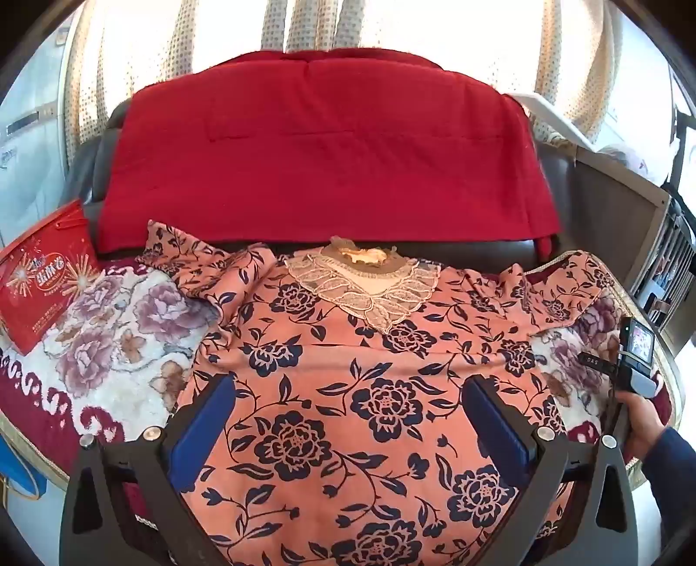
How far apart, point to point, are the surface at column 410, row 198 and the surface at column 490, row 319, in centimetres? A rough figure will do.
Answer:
28
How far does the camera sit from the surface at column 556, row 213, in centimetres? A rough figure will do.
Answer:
52
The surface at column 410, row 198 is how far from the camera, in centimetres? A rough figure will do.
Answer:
50
